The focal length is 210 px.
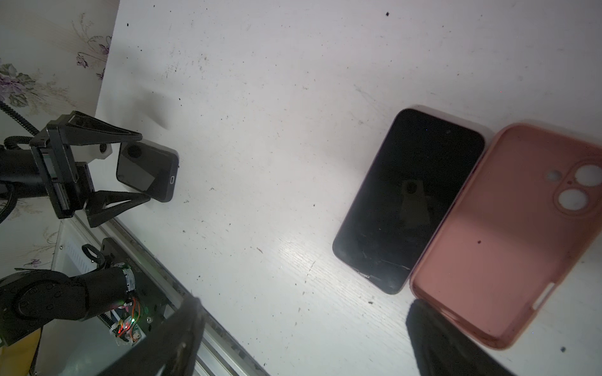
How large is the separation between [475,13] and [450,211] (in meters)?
0.155

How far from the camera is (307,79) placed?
0.241 metres

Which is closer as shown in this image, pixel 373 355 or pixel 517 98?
pixel 517 98

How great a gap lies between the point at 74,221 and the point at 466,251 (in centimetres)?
72.1

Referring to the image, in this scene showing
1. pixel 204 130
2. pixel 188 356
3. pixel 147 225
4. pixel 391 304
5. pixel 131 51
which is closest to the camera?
pixel 188 356

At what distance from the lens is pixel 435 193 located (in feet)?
0.585

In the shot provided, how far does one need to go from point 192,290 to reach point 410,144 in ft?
1.106

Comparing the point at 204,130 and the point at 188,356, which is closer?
the point at 188,356

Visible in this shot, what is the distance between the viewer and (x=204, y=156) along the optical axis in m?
0.312

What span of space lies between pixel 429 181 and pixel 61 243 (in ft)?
2.508

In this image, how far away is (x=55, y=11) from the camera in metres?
0.412

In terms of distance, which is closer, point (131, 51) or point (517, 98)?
point (517, 98)

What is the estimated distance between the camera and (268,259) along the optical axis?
10.19 inches

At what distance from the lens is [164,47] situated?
0.360 m

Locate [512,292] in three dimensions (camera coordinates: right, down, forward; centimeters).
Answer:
(16.0, 7.4, 16.0)

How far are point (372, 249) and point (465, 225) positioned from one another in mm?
77

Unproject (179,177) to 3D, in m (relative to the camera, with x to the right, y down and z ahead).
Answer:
(-0.189, -0.015, 0.336)

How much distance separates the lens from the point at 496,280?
16.4 cm

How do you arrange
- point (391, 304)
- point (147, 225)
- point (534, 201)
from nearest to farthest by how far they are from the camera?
point (534, 201), point (391, 304), point (147, 225)

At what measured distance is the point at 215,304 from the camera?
0.969 ft

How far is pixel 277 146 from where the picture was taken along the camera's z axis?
256mm

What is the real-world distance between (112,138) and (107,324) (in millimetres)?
332

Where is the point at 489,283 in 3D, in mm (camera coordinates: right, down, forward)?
(148, 70, 166)
